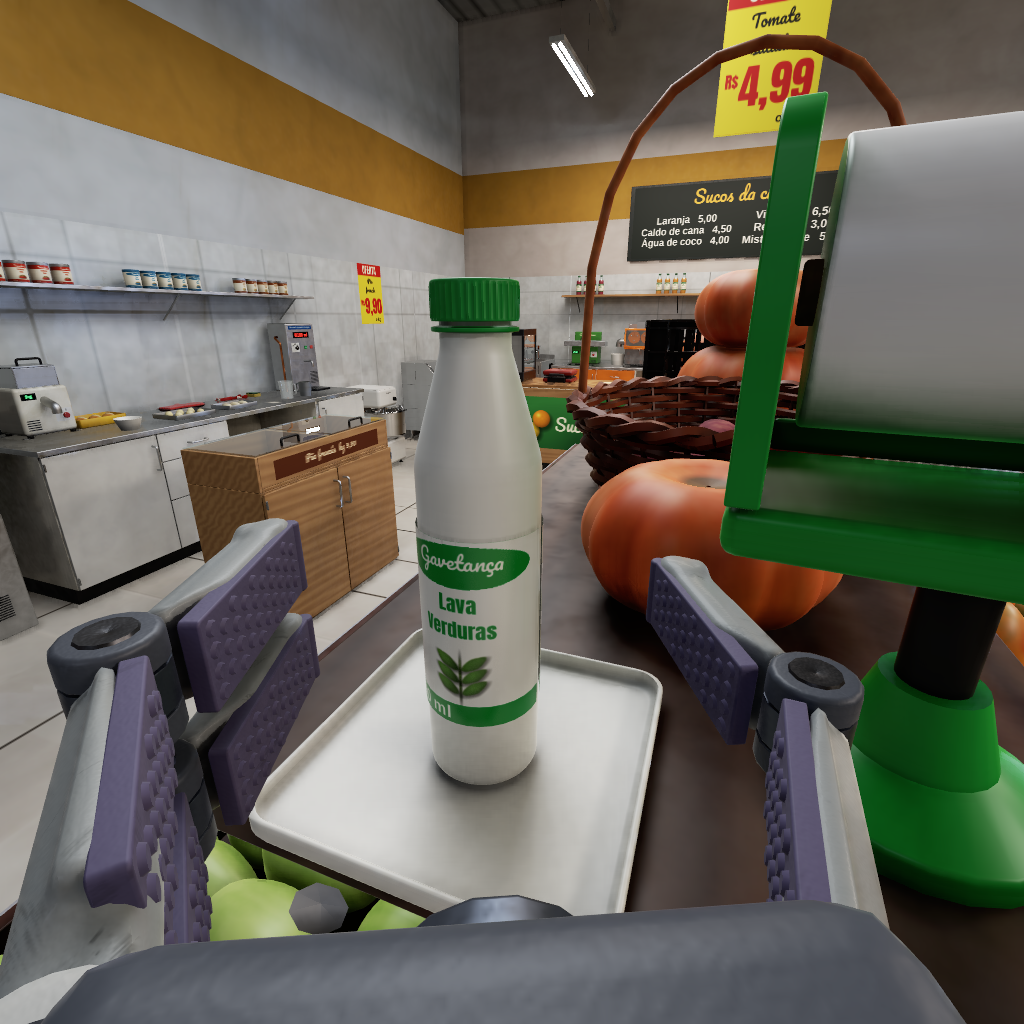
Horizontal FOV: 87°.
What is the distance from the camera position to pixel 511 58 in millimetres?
6750

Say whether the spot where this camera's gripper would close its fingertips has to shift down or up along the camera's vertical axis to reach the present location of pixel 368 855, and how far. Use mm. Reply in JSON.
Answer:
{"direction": "down", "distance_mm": 113}

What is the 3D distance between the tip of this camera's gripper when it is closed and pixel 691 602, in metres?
0.048

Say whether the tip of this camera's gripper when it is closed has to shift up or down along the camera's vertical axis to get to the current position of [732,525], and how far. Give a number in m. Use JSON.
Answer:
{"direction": "up", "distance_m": 0.020}

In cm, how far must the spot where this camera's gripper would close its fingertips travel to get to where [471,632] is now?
8.8

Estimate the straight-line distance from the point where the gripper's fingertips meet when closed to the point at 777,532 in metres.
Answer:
0.117

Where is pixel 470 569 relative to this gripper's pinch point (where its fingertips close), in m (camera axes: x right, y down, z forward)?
(-0.009, -0.003, 0.075)

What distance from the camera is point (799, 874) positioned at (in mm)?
60

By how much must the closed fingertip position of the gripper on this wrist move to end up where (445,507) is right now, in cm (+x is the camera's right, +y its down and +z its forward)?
(-1.8, -2.7, 7.0)

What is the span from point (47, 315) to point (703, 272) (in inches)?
257.30

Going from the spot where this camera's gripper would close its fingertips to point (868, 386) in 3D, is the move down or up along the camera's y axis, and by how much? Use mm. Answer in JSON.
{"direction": "up", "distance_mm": 66}

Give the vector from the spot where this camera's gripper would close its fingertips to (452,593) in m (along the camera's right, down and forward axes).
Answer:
(-0.016, 0.007, 0.081)

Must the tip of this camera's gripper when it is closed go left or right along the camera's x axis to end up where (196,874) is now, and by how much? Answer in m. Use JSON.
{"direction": "left", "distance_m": 0.039}

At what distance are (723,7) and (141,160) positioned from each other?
6205 mm

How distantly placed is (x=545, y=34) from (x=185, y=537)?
23.627ft

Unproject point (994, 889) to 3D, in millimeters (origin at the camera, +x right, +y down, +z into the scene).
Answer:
(176, 138, 196)

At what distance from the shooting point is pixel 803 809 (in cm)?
6.8

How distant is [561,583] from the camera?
0.442 metres

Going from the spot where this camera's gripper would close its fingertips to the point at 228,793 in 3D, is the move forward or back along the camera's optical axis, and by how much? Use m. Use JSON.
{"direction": "back", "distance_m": 0.032}

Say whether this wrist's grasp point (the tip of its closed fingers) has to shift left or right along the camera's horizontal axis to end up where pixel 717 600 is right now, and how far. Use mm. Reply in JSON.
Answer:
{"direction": "right", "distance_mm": 52}
